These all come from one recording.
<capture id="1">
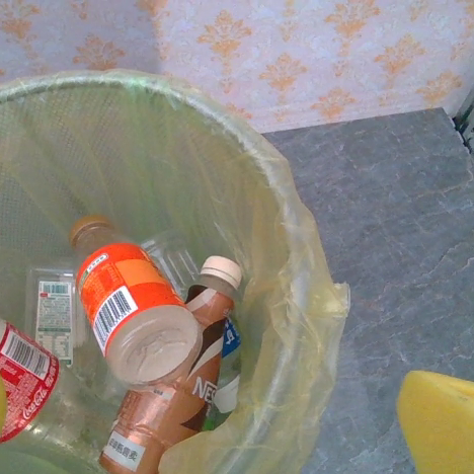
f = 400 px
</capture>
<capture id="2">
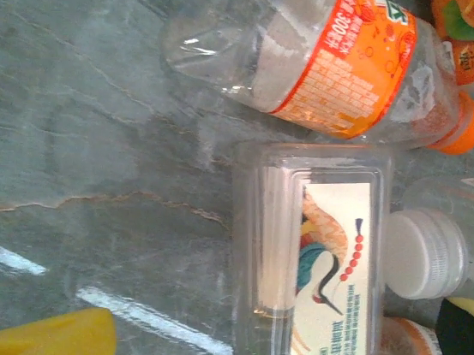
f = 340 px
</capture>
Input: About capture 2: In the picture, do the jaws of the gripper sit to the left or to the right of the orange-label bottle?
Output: left
